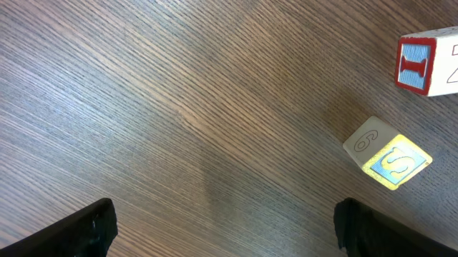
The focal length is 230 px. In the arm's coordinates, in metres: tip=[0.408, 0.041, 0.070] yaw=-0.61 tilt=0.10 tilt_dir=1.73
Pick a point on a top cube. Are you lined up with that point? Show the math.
Top cube: pixel (426, 61)
Spot straight below the gripper: (236, 133)
Offset right in the image ~ 0.098 m
Offset up in the image ~ 0.055 m
Image right, in the arm's axes = (cos(yaw), sin(yaw)) = (cos(-0.61), sin(-0.61)) = (0.820, -0.573)
Image up, in the arm's axes = (-sin(yaw), cos(yaw)) = (0.573, 0.820)
Move = offset right * image right + offset up * image up = 0.098 * (0.820, -0.573) + 0.055 * (0.573, 0.820) = (0.112, -0.011) m
Goal = tip + move = (0.408, 0.041) + (0.112, -0.011) = (0.520, 0.030) m
Length of the move = sqrt(0.112**2 + (-0.011)**2) = 0.113 m
Lined up (within 0.02 m)? 0.113 >= 0.02, so no
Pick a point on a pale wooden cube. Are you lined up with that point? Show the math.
Pale wooden cube: pixel (390, 158)
Spot straight below the gripper: (236, 133)
Offset right in the image ~ 0.092 m
Offset up in the image ~ 0.001 m
Image right, in the arm's axes = (cos(yaw), sin(yaw)) = (cos(-0.61), sin(-0.61)) = (0.820, -0.573)
Image up, in the arm's axes = (-sin(yaw), cos(yaw)) = (0.573, 0.820)
Move = offset right * image right + offset up * image up = 0.092 * (0.820, -0.573) + 0.001 * (0.573, 0.820) = (0.076, -0.052) m
Goal = tip + move = (0.408, 0.041) + (0.076, -0.052) = (0.484, -0.011) m
Length of the move = sqrt(0.076**2 + (-0.052)**2) = 0.092 m
Lined up (within 0.02 m)? 0.092 >= 0.02, so no
